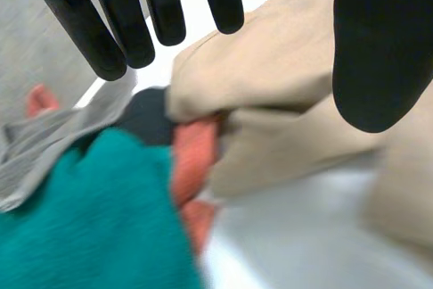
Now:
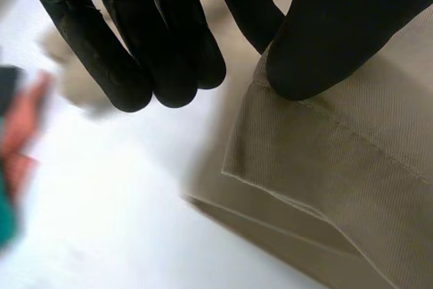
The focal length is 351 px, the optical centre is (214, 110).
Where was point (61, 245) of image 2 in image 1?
out of view
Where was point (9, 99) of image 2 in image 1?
[170, 125]
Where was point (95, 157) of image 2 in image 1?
[334, 222]
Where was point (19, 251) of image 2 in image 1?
out of view
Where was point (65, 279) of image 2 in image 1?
out of view
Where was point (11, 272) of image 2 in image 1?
out of view
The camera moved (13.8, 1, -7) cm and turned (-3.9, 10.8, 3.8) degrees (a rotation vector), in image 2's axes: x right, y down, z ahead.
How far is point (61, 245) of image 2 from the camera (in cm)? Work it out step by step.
Match in image 1: out of view, so can't triangulate
Depth by eye ≈ 26.9 cm
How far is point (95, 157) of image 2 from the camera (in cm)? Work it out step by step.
Match in image 1: (334, 222)
Lens distortion: small
With the camera's turn undone = (334, 222) rotated by (3.9, -10.8, -3.8) degrees = (268, 186)
Parallax in x = 268 - 95 = 173 px
Pixels from centre = 268 - 214 = 54 px
Depth = (focal length * move right - pixels from centre * move ahead) / parallax = (351 * 13.8 - 54 * (-7)) / 173 = (4843.8 - (-378)) / 173 = 5221.8 / 173 = 30.2 cm
